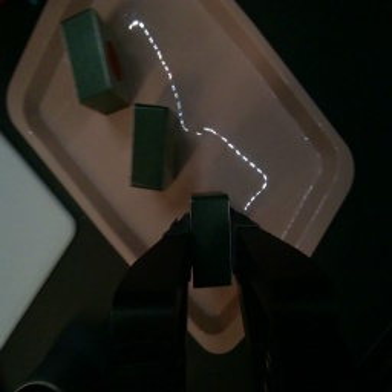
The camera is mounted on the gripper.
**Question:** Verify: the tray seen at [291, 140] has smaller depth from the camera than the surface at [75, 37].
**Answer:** No.

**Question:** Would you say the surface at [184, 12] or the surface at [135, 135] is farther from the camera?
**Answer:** The surface at [184, 12] is the more distant one.

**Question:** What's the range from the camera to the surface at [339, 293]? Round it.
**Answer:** Roughly 0.18 m.

